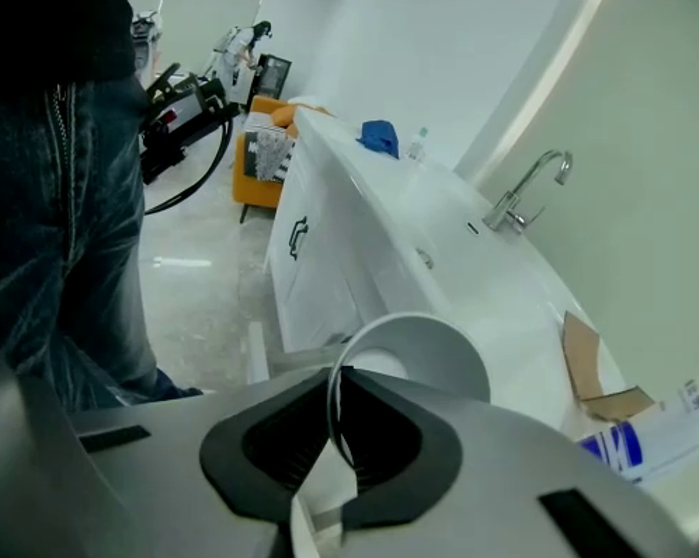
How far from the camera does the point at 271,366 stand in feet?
0.906

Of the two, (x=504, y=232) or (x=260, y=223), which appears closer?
(x=504, y=232)

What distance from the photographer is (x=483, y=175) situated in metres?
0.690

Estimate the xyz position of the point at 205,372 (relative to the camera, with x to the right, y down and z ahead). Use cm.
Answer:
(-54.7, 36.9, 67.8)

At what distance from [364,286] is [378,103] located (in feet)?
4.022

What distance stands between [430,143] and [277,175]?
77.8cm

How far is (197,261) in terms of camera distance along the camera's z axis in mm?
929

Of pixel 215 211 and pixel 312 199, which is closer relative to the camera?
pixel 312 199

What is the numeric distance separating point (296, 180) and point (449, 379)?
2.181 feet

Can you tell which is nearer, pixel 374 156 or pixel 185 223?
pixel 374 156

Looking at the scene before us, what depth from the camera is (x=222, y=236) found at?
1.093 meters

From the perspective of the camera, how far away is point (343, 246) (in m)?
0.361

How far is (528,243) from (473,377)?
1.767ft

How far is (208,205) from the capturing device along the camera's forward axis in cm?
117.9

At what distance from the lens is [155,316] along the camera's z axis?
692 mm

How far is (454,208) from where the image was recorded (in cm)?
52.4

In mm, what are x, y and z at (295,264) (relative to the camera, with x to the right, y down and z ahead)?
(-161, -43, 609)
